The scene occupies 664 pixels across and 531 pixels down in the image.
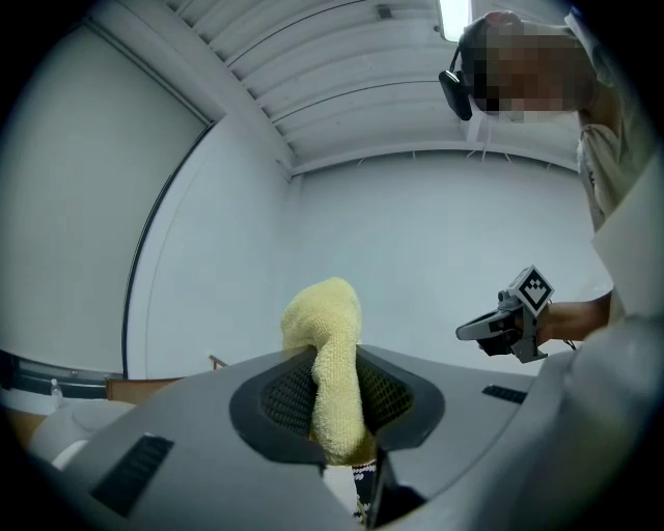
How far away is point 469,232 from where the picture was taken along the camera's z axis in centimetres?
98.5

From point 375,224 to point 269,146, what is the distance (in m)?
1.411

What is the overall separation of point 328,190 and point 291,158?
0.663m

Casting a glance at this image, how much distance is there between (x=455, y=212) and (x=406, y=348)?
3.773 feet

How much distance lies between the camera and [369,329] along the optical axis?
1.081 m

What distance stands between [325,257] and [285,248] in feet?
1.499

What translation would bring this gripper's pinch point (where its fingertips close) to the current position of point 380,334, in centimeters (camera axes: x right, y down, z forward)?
(34.1, 44.8, 93.5)

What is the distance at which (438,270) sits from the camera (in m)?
1.016

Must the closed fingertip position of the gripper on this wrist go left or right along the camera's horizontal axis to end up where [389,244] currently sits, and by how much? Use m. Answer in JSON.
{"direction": "right", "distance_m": 0.456}

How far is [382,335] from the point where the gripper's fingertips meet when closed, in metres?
1.092

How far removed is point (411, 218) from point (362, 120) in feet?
3.587

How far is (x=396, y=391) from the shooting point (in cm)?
5.6

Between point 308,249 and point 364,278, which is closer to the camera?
point 364,278

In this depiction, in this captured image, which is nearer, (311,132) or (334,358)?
(334,358)

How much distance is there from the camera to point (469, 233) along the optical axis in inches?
38.75

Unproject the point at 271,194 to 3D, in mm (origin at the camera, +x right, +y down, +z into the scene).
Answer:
(-639, -748, 1518)

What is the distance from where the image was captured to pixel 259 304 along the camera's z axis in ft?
4.368

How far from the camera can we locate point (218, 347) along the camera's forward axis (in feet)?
3.018

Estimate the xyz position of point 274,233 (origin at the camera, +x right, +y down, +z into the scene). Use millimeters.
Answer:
(-595, -323, 1558)

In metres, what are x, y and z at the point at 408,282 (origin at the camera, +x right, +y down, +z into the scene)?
(0.561, 0.131, 1.077)

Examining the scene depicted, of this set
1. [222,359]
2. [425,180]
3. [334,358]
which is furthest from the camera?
[425,180]

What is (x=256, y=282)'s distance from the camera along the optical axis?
1.321 metres

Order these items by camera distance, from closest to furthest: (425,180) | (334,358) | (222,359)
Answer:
(334,358) → (222,359) → (425,180)

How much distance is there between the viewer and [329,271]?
133.1cm

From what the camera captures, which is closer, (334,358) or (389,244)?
(334,358)

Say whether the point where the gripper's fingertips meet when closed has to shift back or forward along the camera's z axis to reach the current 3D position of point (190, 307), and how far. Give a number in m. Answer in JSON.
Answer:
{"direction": "forward", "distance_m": 0.676}

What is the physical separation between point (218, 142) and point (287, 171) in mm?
925
